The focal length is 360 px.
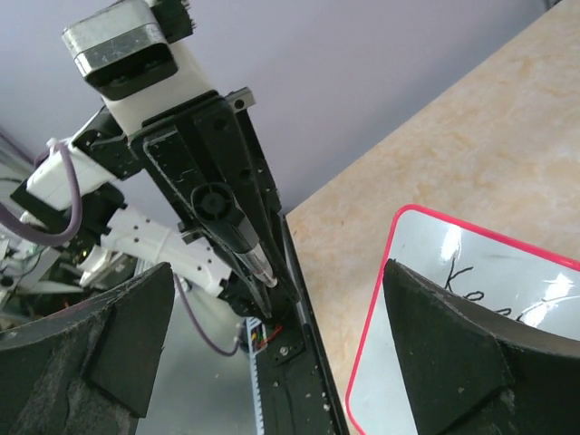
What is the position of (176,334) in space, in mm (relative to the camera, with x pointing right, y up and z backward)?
(-270, -272, -840)

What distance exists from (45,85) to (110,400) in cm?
73.4

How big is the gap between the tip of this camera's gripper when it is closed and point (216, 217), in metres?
0.07

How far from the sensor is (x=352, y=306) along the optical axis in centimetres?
56.8

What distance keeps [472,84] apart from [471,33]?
0.13 m

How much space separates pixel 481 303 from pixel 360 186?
0.47 metres

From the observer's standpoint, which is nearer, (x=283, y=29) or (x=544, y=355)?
(x=544, y=355)

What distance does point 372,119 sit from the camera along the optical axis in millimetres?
802

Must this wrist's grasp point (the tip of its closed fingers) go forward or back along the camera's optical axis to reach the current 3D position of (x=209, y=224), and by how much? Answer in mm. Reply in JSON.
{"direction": "forward", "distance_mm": 61}

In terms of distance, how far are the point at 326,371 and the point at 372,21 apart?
64.0cm

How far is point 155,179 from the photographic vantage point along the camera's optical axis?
0.710ft

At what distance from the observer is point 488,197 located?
20.78 inches

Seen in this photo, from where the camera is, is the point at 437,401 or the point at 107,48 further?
the point at 107,48

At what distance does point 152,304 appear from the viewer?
0.408ft

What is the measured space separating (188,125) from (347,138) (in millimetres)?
661

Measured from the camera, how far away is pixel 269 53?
0.68 metres

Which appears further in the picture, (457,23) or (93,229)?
(457,23)

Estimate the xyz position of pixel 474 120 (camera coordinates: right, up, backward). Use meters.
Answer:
(0.334, 0.182, -0.637)

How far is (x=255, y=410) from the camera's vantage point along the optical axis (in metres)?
0.57

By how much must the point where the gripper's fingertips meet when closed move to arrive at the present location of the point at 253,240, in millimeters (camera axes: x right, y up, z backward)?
(-19, 7, -76)

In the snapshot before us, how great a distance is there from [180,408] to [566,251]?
0.69 meters

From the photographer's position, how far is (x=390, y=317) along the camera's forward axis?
0.14 metres

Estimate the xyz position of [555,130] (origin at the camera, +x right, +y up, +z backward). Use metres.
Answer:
(0.393, 0.133, -0.519)

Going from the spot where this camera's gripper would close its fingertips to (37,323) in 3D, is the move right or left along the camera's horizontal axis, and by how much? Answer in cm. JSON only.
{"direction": "left", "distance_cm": 6.0}

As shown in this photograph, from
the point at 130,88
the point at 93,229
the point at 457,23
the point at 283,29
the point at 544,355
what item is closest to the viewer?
the point at 544,355

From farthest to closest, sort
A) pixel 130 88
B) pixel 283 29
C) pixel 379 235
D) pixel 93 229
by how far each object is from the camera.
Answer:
1. pixel 283 29
2. pixel 379 235
3. pixel 93 229
4. pixel 130 88

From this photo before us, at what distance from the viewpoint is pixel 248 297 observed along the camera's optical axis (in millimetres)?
566
